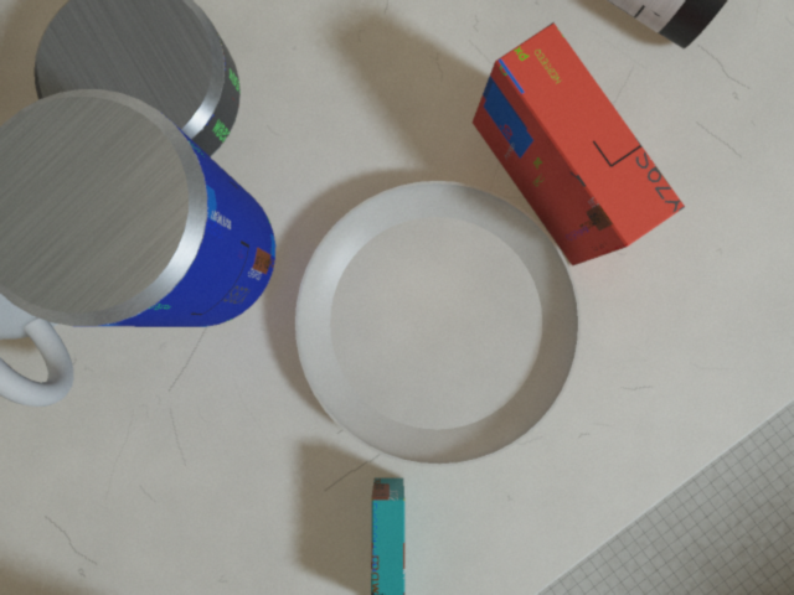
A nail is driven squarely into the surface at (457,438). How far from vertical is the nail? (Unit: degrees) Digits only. 32
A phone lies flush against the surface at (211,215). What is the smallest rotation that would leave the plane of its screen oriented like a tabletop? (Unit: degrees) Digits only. 89
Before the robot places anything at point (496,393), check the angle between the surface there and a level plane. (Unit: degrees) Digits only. 0
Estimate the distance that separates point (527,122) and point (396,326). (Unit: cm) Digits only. 11
